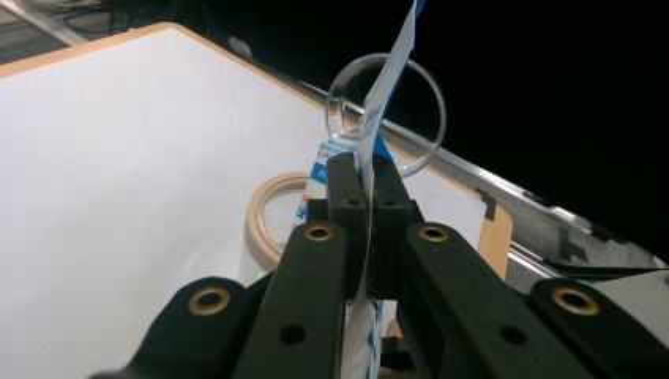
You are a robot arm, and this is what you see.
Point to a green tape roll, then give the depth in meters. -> Green tape roll not found.
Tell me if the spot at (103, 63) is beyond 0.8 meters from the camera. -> No.
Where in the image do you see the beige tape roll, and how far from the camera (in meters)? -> (264, 217), 0.211 meters
